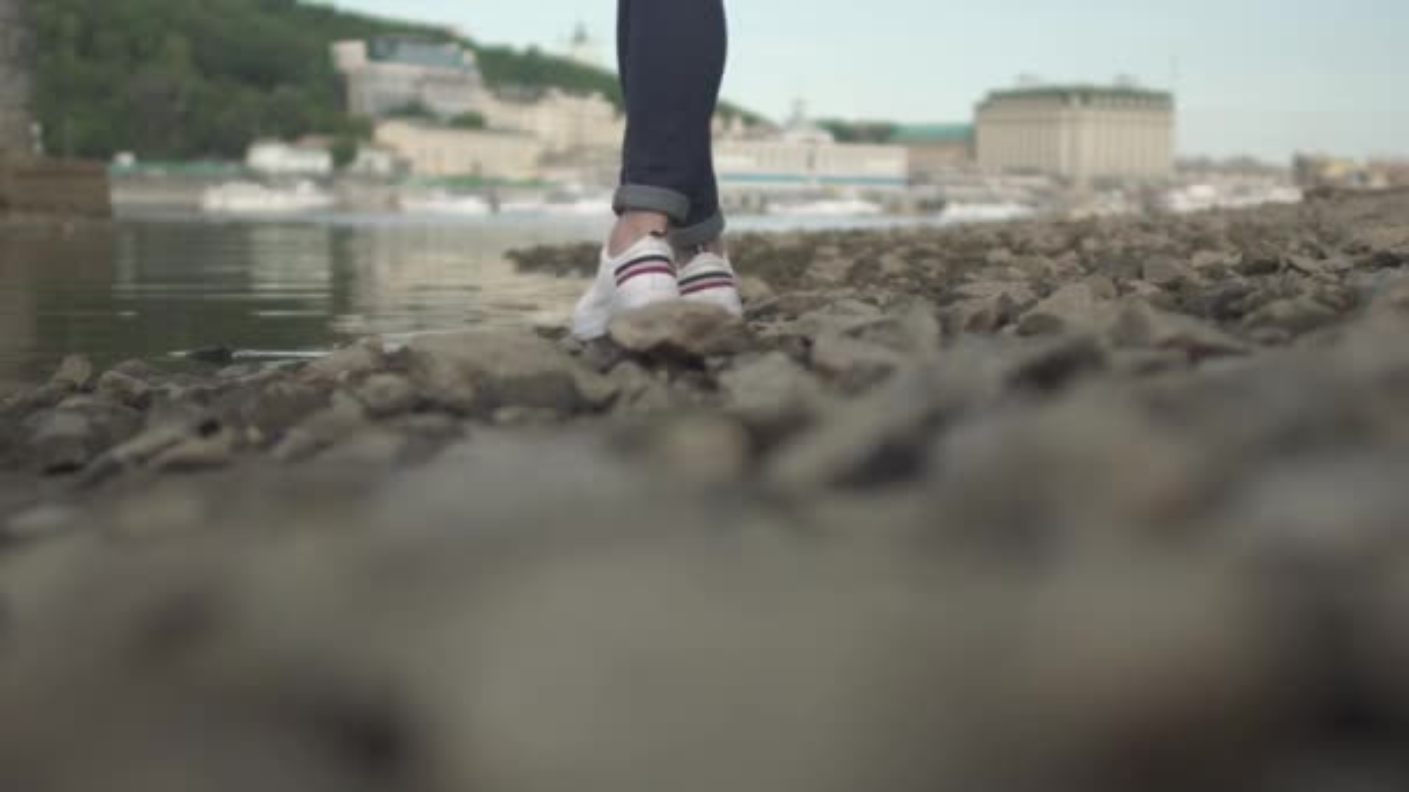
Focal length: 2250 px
Along the viewing direction, how far away is pixel (506, 380)? Reply in plain English.
3.06 metres.
Depth to the white sneaker at (626, 286), please. Reply in plain English.
3.17 metres or so.
How far is the stone at (501, 374) from the white sneaker at (626, 286)? Reply in plain English.
I get 0.24 metres.
Tell me the distance from the viewpoint to the stone at (501, 374). Reply in plain English.
Somewhere near 3.06 metres.
